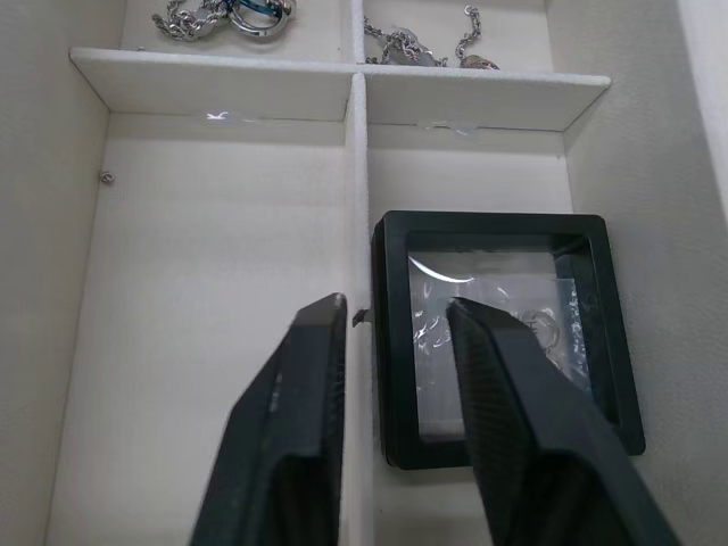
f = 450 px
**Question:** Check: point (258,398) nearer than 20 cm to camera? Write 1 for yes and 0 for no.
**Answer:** 1

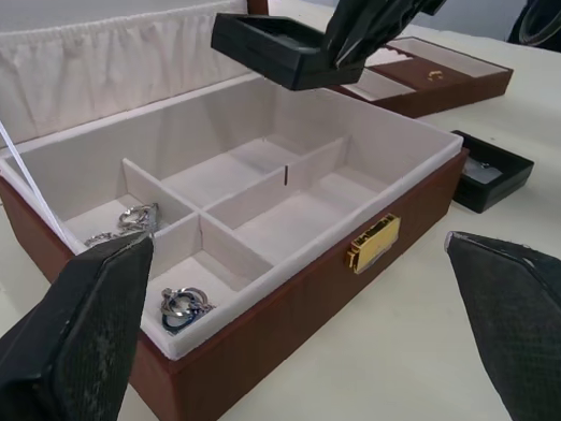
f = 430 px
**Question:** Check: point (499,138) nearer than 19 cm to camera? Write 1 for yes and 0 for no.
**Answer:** 0

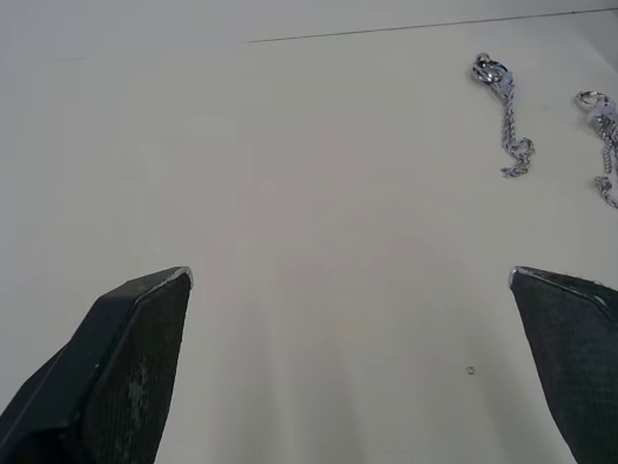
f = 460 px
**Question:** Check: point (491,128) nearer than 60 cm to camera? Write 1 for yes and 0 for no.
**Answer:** 1

